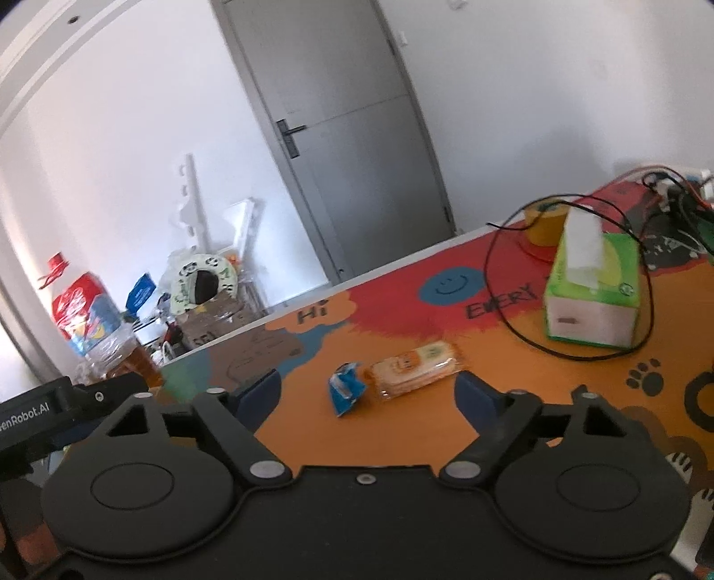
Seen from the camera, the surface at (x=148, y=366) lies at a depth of 47.2 cm.
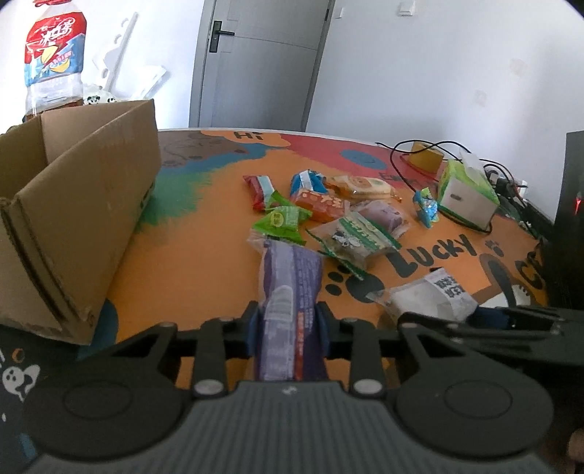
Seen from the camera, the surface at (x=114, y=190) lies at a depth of 14.9 cm.
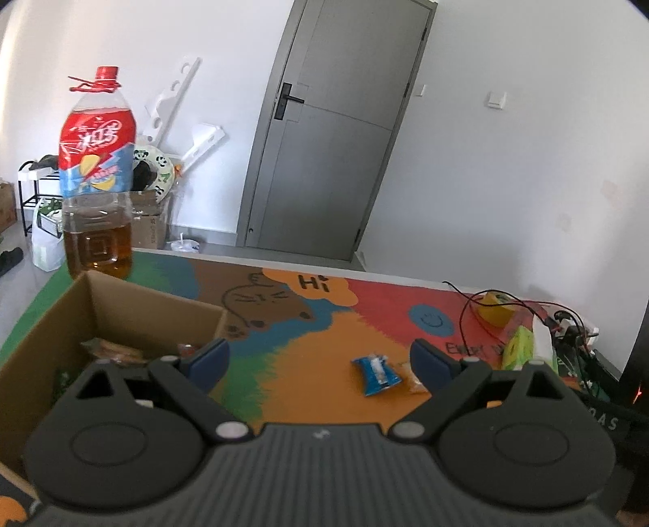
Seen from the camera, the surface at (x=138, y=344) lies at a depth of 26.3 cm.
